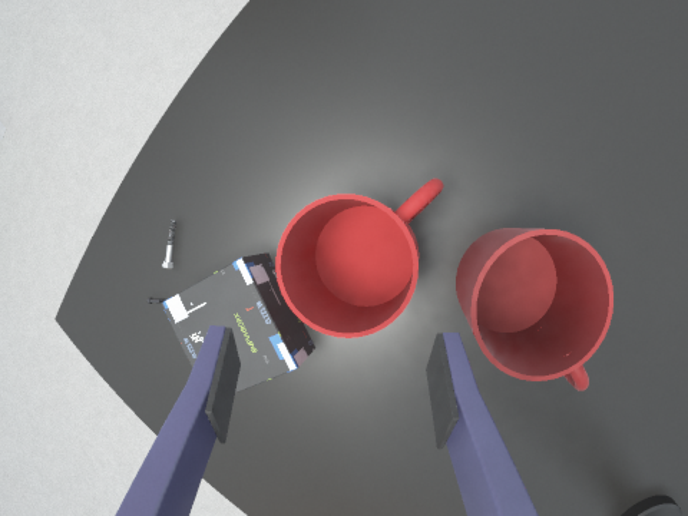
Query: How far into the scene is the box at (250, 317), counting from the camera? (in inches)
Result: about 11.6in
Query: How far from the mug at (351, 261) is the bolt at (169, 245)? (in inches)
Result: about 6.6in
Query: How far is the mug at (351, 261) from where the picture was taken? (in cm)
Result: about 32.7cm
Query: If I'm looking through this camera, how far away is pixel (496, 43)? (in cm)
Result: about 29.4cm
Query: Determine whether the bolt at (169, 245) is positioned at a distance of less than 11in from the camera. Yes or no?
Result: no
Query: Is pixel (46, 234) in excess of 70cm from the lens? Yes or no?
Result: yes
